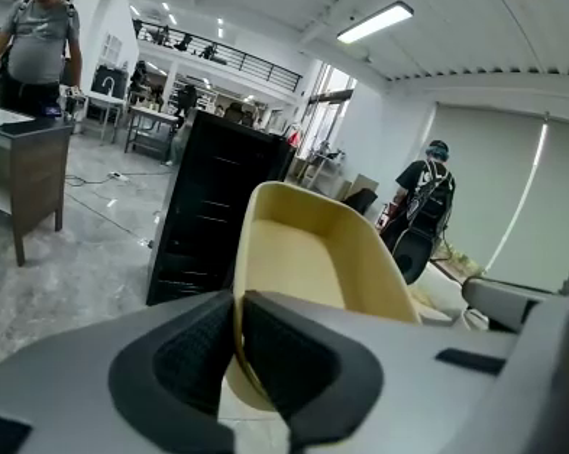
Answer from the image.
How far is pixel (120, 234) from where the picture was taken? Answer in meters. approx. 1.36 meters
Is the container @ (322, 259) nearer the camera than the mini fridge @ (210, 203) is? yes
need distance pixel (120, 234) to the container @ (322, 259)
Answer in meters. approx. 1.70 meters
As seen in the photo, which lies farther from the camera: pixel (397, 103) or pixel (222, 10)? pixel (397, 103)
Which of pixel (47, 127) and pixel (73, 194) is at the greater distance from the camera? pixel (73, 194)
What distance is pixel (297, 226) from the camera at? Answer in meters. approx. 0.20 meters
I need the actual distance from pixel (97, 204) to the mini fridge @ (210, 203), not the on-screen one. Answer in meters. approx. 1.38 meters
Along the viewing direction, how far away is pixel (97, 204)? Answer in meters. approx. 1.46 meters
